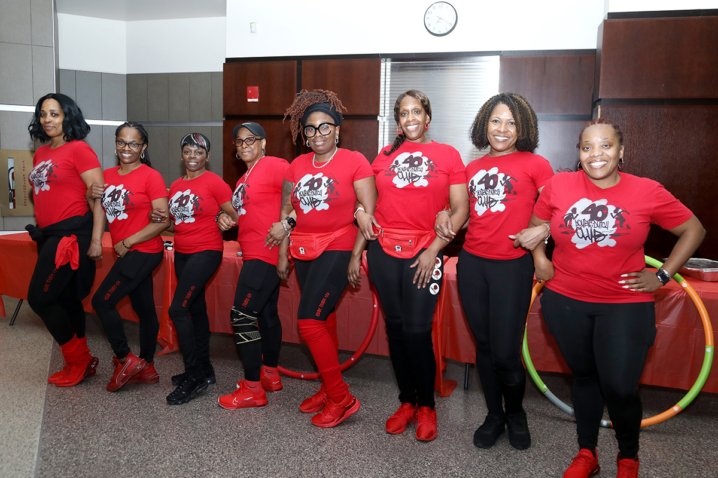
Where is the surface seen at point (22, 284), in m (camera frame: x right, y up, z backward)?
(-3.04, -0.41, -4.14)

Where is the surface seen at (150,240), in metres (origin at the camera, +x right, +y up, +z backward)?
(-1.30, -0.01, -2.85)

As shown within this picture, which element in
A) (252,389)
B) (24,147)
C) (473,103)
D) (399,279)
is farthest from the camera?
(24,147)

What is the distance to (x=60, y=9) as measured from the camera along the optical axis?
5742 millimetres

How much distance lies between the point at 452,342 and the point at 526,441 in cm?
80

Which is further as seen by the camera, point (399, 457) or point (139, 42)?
point (139, 42)

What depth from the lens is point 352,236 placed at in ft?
7.96

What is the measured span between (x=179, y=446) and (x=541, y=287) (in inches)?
84.8

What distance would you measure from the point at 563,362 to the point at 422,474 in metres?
1.24

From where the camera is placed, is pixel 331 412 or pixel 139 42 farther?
pixel 139 42

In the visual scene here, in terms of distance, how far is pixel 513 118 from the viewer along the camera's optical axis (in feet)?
6.73

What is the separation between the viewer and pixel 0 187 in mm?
5434

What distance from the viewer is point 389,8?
178 inches

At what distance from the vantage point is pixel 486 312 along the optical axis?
214cm

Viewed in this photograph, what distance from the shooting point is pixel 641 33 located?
147 inches

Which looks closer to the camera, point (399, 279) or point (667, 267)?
point (667, 267)

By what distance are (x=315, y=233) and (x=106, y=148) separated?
4996 millimetres

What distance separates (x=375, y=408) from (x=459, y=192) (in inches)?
55.8

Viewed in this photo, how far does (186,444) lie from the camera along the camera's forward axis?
2.31 meters

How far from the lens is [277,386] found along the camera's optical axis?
2918 millimetres

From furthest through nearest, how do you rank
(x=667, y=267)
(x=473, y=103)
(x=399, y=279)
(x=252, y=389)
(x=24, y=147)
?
(x=24, y=147)
(x=473, y=103)
(x=252, y=389)
(x=399, y=279)
(x=667, y=267)

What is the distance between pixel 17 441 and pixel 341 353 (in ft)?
7.04

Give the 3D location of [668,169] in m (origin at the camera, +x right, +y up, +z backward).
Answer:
(2.57, 0.58, -3.81)
